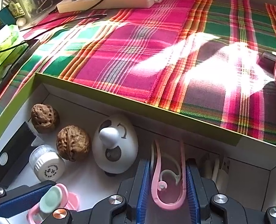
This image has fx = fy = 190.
| the pink U-shaped ear hook at pixel (168, 205) depth (from camera) | 0.10 m |
| the surface at (122, 64) depth (from camera) | 0.21 m |
| the surface at (59, 51) depth (from camera) | 0.26 m |
| the surface at (54, 202) depth (from camera) | 0.11 m |
| the surface at (197, 25) depth (from camera) | 0.24 m |
| the surface at (131, 194) depth (from camera) | 0.08 m |
| closest to lens, the surface at (92, 21) or the surface at (215, 26) | the surface at (215, 26) |
| 3D dist the surface at (215, 26) to the surface at (59, 51) | 0.24 m |
